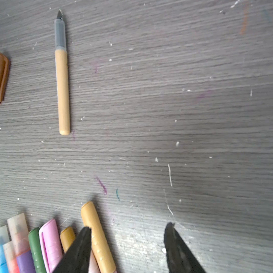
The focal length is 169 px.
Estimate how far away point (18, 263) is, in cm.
17.1
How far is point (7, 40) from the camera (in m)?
0.209
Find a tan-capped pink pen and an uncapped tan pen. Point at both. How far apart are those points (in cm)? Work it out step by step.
Tan-capped pink pen: at (98, 242), depth ≈ 7.7 cm
Uncapped tan pen: at (62, 90), depth ≈ 16.8 cm
Difference across the image ≈ 10.3 cm
Depth difference = 16.8 − 7.7 = 9.1 cm
Straight-line distance = √(difference across the image² + depth difference²) = √(10.3² + 9.1²) = 13.7 cm
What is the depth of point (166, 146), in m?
0.142
